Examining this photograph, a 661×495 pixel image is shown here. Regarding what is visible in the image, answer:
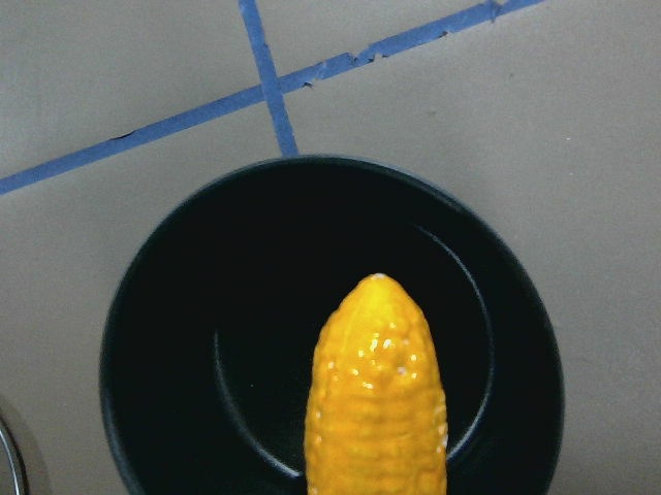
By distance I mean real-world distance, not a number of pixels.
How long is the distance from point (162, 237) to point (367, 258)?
0.104m

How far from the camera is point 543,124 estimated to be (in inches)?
9.72

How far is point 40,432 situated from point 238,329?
0.152 m

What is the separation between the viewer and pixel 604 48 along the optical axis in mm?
242

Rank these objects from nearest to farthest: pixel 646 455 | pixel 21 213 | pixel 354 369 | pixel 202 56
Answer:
pixel 354 369
pixel 646 455
pixel 202 56
pixel 21 213

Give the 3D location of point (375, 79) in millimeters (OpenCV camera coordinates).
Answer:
(24, -91, 262)

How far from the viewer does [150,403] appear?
0.744 ft

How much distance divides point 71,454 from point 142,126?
20.6 centimetres

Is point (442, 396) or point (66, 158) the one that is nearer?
point (442, 396)

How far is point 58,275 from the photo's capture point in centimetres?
29.7

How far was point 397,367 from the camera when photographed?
17.2cm

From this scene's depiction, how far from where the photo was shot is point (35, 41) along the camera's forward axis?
0.302 meters

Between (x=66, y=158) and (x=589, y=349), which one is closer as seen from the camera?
(x=589, y=349)

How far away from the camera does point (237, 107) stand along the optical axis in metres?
0.277

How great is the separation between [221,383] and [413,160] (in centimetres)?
16.1

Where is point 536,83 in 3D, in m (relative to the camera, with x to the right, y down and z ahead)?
(0.106, -0.085, 0.248)

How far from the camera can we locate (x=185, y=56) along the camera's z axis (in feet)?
0.928

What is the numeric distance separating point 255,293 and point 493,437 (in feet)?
0.463

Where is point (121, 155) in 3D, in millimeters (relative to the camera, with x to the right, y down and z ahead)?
(-128, -55, 290)

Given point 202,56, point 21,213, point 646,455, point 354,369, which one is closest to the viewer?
point 354,369

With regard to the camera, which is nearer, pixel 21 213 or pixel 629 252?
pixel 629 252

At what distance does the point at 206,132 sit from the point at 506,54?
0.172 metres

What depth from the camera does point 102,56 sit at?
293 millimetres
